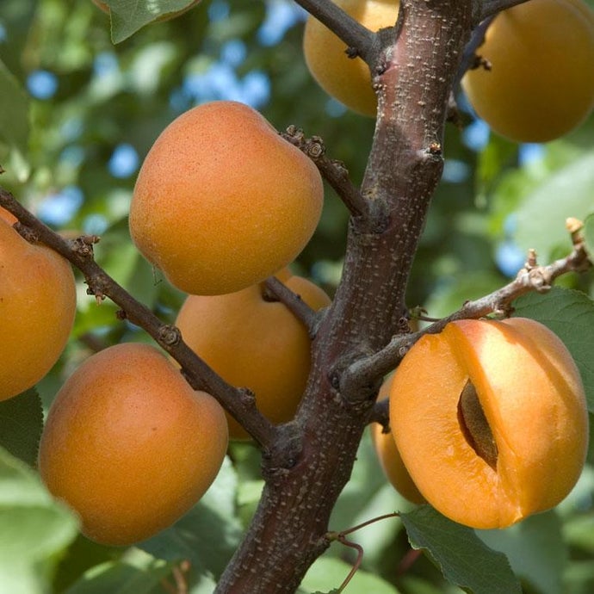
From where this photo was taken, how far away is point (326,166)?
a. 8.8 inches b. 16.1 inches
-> b
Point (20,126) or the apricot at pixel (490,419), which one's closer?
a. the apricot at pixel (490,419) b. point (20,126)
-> a
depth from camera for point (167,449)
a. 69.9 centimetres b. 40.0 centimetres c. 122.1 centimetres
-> b
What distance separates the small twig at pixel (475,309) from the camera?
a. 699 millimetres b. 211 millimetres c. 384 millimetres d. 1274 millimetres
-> c
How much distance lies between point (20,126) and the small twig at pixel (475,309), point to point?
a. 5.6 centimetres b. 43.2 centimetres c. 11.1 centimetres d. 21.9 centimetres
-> d
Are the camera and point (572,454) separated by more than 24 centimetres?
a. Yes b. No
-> a
